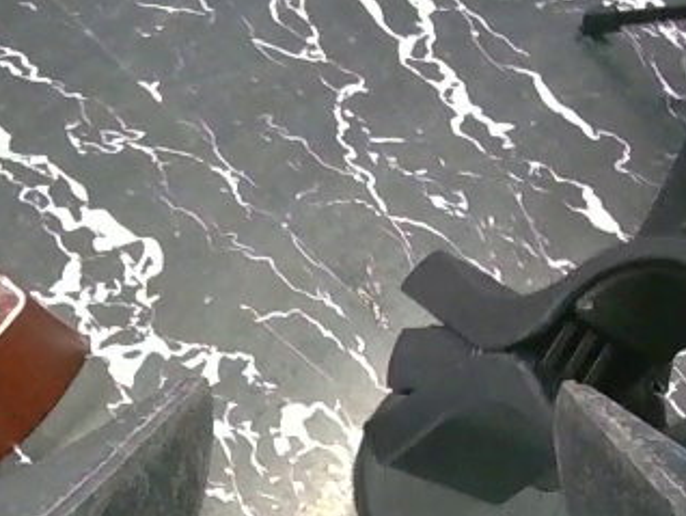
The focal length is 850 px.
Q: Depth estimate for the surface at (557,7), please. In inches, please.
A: Somewhere near 19.5 in.
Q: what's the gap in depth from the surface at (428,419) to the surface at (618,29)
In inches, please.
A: Close to 11.7 in.
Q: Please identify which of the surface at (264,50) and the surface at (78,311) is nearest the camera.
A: The surface at (78,311), I think.
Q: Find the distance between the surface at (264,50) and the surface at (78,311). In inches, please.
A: I get 6.9 in.
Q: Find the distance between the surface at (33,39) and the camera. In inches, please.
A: That's 18.5 in.
